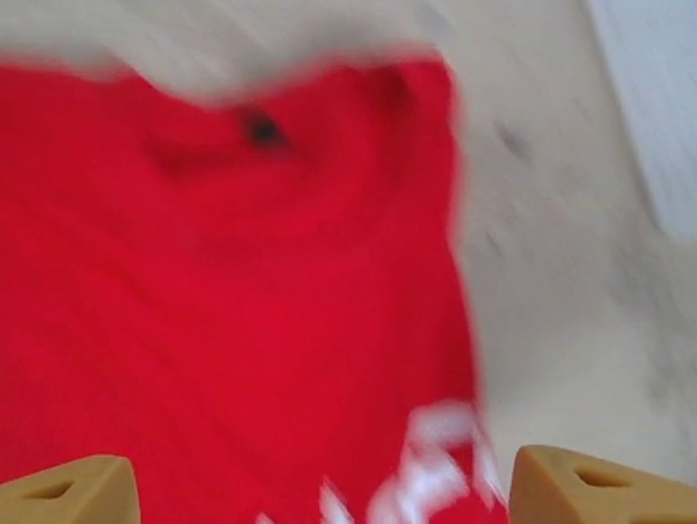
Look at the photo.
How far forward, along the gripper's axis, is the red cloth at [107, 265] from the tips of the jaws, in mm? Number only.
126
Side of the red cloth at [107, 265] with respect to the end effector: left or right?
left
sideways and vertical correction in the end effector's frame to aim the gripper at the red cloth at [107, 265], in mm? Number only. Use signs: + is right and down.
[-70, 35]
